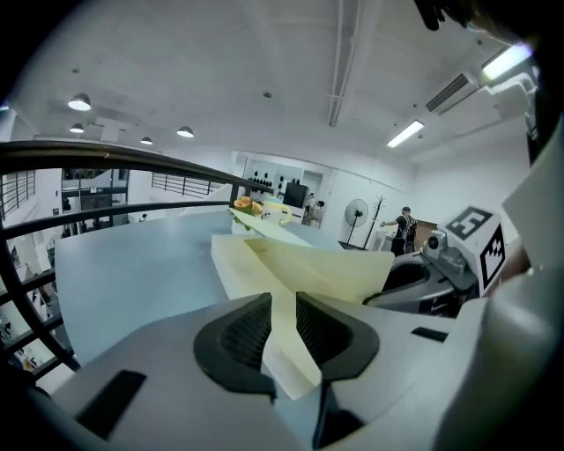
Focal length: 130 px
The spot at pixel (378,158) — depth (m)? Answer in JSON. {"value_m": 3.173}
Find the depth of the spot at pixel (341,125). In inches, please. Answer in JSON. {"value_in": 126.3}
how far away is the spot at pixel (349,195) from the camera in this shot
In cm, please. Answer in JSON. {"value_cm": 356.2}
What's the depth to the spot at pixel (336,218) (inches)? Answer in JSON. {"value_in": 147.7}
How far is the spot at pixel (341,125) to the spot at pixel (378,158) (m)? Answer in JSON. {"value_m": 1.472}
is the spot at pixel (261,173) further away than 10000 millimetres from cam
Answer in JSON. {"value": false}
